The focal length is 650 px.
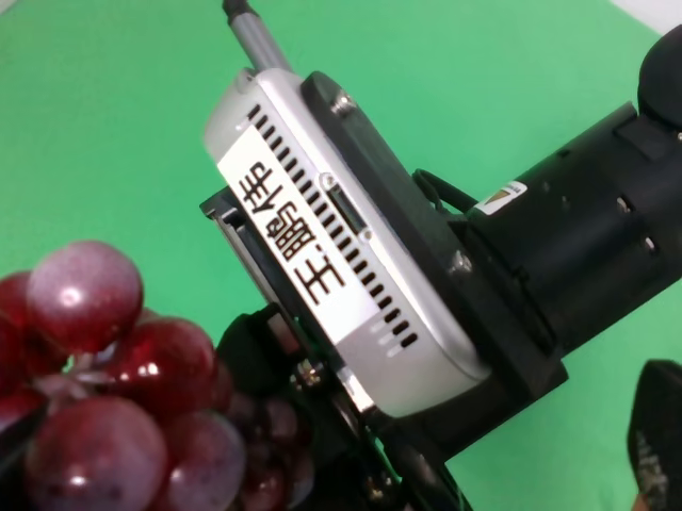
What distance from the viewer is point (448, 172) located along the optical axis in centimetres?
53.0

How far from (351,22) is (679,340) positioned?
0.38 meters

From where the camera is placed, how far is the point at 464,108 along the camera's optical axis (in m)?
0.56

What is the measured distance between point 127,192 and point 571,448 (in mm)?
358

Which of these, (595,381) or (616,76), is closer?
(595,381)

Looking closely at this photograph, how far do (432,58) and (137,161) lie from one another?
0.28 metres

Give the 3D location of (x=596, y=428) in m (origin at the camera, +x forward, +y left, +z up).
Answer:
(0.456, -0.179, -0.123)

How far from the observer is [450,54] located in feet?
1.94

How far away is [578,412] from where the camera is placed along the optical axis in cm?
45.9

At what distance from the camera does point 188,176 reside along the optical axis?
48.0cm

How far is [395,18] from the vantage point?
23.55 inches

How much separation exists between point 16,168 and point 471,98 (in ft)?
1.21

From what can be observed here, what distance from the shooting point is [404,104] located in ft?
1.82

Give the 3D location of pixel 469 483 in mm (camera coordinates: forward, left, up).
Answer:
(425, -84, -151)

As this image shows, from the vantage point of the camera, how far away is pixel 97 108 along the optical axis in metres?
0.49

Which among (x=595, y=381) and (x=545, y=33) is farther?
(x=545, y=33)

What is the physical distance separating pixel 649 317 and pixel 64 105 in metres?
0.47

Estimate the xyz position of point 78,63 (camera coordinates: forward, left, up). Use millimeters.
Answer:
(511, 204, 147)

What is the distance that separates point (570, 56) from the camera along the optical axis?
615 millimetres

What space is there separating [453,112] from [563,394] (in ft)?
0.82
